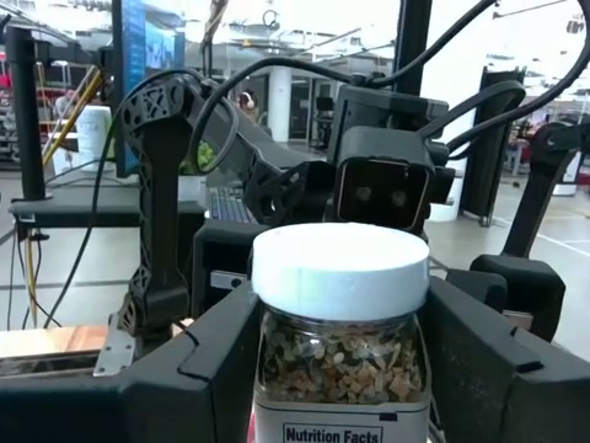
Prompt: How far does the spot at [489, 201] sit from the spice jar located at [339, 323]?
Options: 1.86 m | 3.02 m | 1.15 m | 4.88 m
Response: 4.88 m

Prompt: I need to know: is the spot at [112, 279] over 1 m from the camera?
Options: Yes | No
Response: Yes

Prompt: From the camera, how far is the spice jar located at [339, 323]?
Options: 0.05 m | 0.08 m
Response: 0.08 m

Prompt: What's the z-distance of the spot at [579, 335] from the camera?
Options: 2.38 m | 13.77 m | 7.67 m | 4.27 m
Response: 2.38 m

Prompt: Tell me how far it is between the spot at [15, 185] and the spot at [569, 340].
Options: 5.42 m | 3.14 m
Response: 5.42 m

